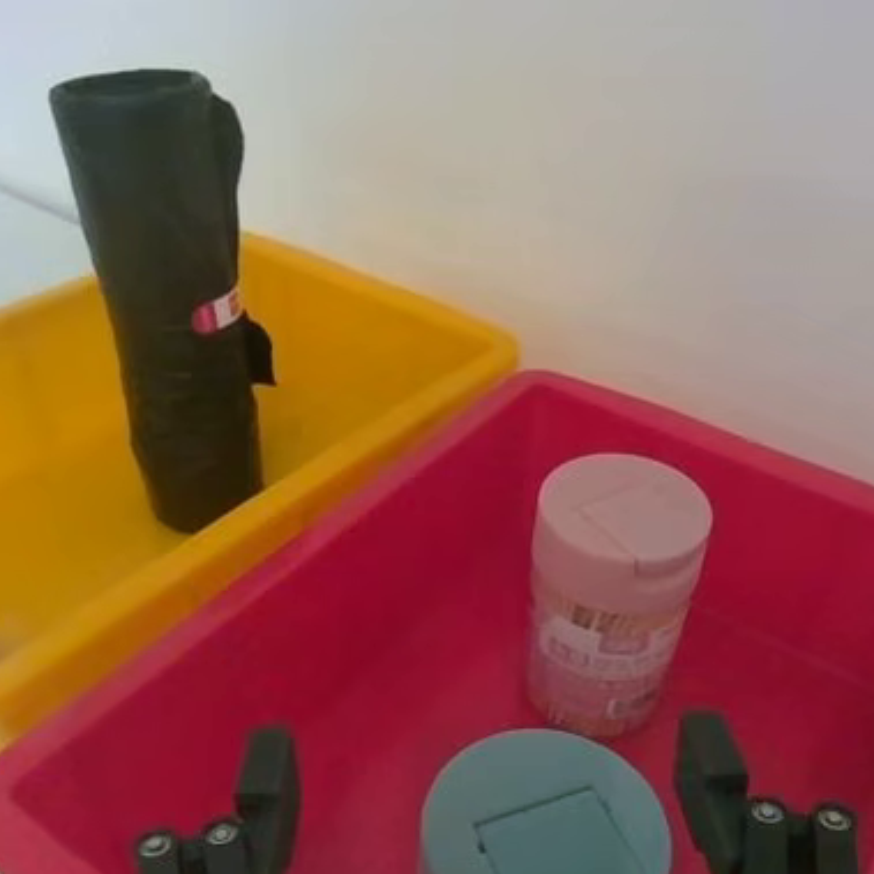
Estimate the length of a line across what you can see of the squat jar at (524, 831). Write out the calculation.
Real size ≈ 4.8 cm
Endpoints: (420, 829), (669, 835)
Size in pixels = √((669 − 420)² + (835 − 829)²) = 249 px
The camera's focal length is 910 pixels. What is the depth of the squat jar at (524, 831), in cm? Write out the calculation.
Distance = focal length × real size ÷ size in pixels = 910 × 4.8 ÷ 249 = 17.5 cm
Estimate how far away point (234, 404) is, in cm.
33.7
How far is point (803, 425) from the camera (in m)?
0.36
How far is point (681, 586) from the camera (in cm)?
25.3
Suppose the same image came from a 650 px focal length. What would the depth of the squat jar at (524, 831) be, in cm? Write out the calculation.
Distance = focal length × real size ÷ size in pixels = 650 × 4.8 ÷ 249 = 12.5 cm
